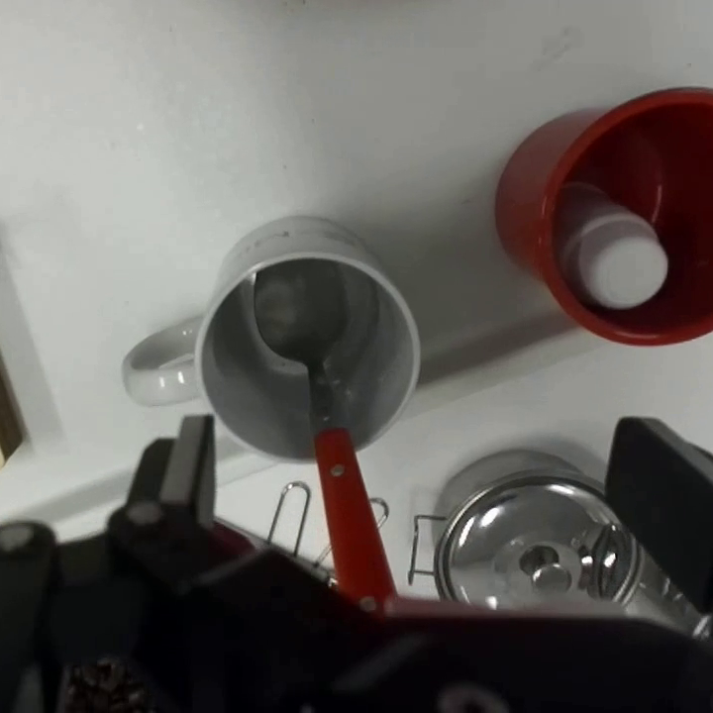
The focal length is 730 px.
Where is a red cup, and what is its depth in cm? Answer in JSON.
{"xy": [686, 218], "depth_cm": 31.0}
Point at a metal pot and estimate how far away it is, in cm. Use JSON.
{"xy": [539, 554], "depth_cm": 34.1}
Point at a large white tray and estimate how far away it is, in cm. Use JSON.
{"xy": [82, 130], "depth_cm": 33.4}
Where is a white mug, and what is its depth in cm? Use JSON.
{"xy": [160, 371], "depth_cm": 27.5}
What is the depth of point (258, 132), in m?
0.332
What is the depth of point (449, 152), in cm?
33.2
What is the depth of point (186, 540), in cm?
11.1
